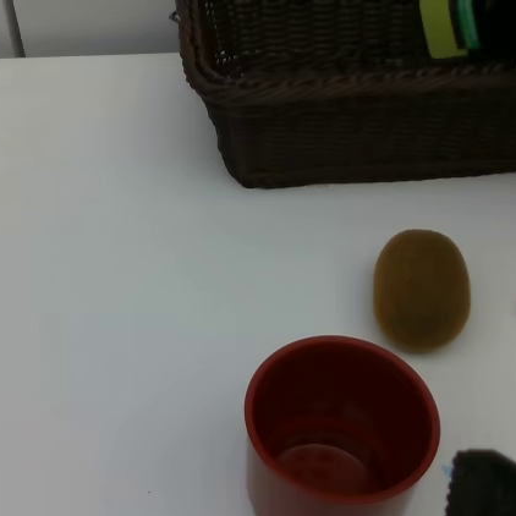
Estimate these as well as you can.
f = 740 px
Q: Sideways adjustment for the cup at x=341, y=448?
Options: left by 8 centimeters | right by 8 centimeters
A: right by 8 centimeters
Q: How far does the hand have to reach forward to get level with the cup at x=341, y=448?
Options: 11 centimeters | 23 centimeters
A: 23 centimeters
